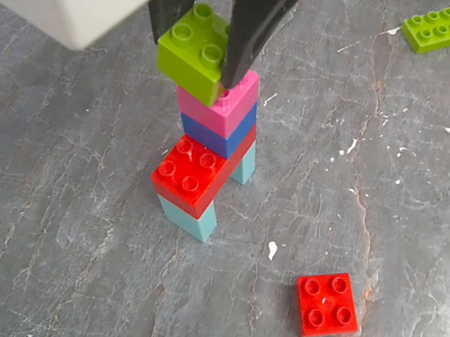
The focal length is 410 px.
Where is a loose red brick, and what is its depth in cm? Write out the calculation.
Position in the image: (327, 307)
Opposite edges: (299, 308), (354, 301)
Apparent span = sqrt((354 - 299)^2 + (308 - 301)^2) = 55 px
Actual span: about 3.2 cm
Distance from the camera = focal length * actual span / apparent span = 410 * 3.2 / 55 = 23.9 cm
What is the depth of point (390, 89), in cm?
33.9
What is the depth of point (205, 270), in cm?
26.5
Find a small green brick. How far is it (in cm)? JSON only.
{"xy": [192, 49], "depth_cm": 18.3}
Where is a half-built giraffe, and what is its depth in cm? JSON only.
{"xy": [206, 167], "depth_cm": 23.1}
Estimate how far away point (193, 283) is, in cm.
26.2
